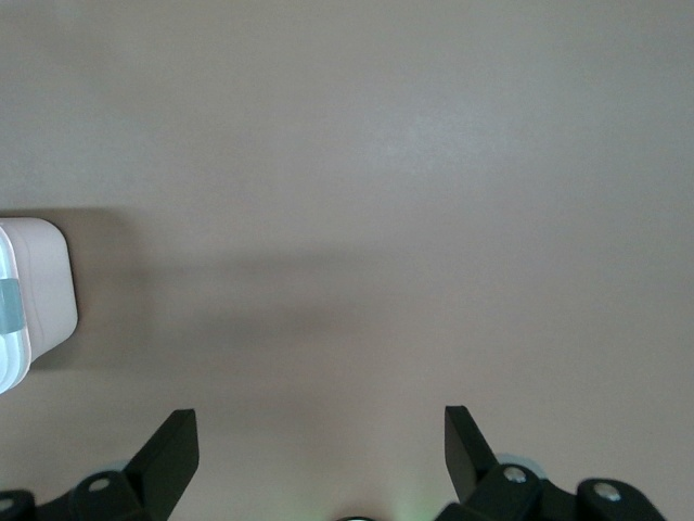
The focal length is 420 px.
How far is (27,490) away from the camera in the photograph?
2.365ft

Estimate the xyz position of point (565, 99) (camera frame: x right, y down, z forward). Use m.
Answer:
(0.298, -0.225, 0.575)

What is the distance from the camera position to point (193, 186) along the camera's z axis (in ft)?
2.027

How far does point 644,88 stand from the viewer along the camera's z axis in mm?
568

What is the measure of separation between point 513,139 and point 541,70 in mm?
98

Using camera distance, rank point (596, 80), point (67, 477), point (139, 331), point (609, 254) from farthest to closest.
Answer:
1. point (67, 477)
2. point (139, 331)
3. point (609, 254)
4. point (596, 80)

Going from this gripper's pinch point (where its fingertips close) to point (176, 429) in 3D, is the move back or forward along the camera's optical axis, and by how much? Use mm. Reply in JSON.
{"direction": "back", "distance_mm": 31}

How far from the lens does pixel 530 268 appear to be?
0.618 m

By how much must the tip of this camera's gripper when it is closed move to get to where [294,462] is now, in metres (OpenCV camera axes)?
(-0.080, 0.272, 0.527)

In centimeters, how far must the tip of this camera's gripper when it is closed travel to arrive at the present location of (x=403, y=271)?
47.4

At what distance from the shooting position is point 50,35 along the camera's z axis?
0.589 metres

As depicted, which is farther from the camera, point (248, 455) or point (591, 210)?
point (248, 455)

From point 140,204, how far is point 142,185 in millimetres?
29

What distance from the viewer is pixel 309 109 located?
1.943 ft

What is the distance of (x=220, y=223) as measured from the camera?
2.053ft

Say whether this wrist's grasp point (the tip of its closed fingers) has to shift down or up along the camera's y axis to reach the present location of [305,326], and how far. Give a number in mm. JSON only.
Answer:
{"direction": "down", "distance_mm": 39}

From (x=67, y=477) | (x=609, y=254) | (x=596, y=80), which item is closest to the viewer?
(x=596, y=80)

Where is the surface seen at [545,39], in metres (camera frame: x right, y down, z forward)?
(0.266, -0.301, 0.563)

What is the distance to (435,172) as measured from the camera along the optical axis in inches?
23.62

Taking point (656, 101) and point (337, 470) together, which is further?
point (337, 470)

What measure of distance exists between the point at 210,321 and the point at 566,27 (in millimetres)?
659

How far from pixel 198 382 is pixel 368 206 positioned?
38.9 centimetres

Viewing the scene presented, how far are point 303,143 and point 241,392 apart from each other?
40.0cm

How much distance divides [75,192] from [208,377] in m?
0.347

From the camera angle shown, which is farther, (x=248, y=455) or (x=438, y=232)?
(x=248, y=455)

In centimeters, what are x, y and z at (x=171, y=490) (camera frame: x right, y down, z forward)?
(-5.8, 7.4, 13.5)

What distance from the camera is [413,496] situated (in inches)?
27.25
